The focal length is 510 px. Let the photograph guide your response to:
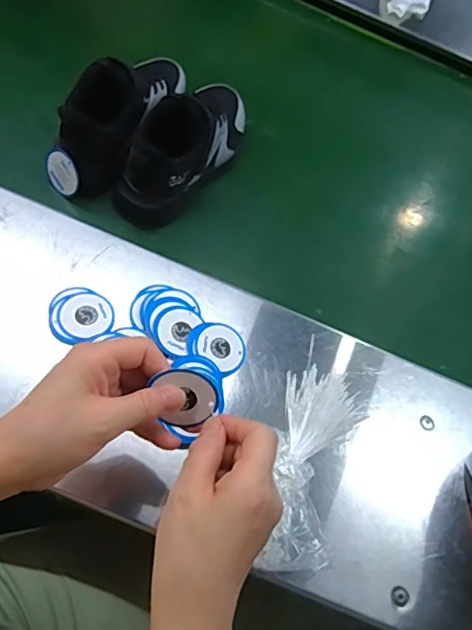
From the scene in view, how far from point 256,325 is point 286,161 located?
0.26 m

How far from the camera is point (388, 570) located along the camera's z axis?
412 mm

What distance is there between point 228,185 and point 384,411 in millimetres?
311

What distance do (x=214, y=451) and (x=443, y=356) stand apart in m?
0.35

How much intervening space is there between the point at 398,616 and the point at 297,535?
0.10 meters

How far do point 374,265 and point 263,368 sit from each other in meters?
0.22

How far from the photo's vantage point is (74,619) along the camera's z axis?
428mm

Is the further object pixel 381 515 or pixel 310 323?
pixel 310 323

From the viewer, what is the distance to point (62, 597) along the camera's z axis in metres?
0.43

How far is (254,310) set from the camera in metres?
0.50

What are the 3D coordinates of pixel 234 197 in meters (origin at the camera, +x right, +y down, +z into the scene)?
(-0.002, -0.137, 0.593)

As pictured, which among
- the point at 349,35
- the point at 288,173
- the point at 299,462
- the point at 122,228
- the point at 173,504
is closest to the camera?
the point at 173,504

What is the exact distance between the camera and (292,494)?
40.7 centimetres

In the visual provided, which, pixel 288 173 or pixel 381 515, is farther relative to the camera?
pixel 288 173

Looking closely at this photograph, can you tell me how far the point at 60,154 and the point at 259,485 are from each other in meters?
0.40

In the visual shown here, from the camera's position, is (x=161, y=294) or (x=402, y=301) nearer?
(x=161, y=294)

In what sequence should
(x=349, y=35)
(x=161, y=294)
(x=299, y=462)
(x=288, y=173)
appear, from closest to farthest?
1. (x=299, y=462)
2. (x=161, y=294)
3. (x=288, y=173)
4. (x=349, y=35)

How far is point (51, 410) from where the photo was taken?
29.1 centimetres

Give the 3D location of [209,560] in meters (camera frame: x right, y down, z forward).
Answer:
(-0.014, 0.129, 0.269)

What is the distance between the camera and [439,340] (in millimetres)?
569

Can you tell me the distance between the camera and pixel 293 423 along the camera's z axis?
1.466 feet

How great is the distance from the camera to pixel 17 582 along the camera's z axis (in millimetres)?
436

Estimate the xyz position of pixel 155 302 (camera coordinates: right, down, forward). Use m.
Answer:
(-0.075, -0.012, 0.475)
